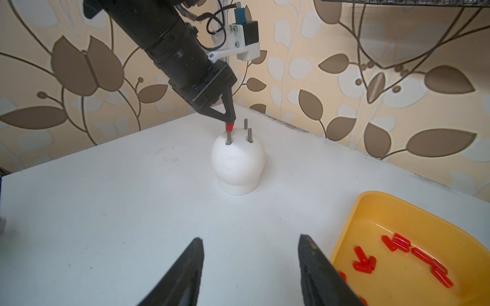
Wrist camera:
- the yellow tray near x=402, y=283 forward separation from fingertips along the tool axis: 3.1 inches
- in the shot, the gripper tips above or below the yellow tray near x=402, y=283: above
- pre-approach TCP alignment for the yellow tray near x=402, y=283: 8.6 inches right and 7.2 inches down
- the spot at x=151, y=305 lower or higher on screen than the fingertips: lower
